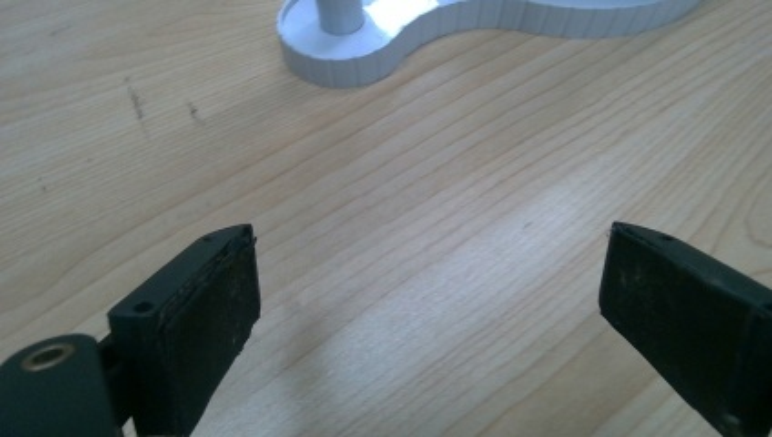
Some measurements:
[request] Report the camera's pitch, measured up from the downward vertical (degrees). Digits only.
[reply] 28
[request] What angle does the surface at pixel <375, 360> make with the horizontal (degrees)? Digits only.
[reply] 0
